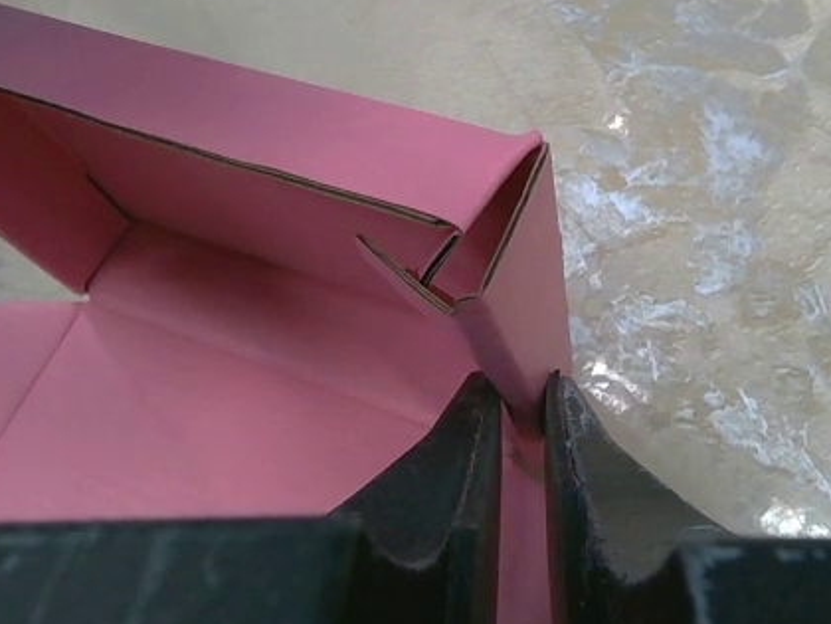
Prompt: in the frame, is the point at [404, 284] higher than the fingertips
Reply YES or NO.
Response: YES

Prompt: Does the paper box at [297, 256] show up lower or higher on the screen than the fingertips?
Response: higher

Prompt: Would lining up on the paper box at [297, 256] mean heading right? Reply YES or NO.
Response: NO

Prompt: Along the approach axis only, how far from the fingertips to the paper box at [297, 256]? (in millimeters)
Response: 36 millimeters

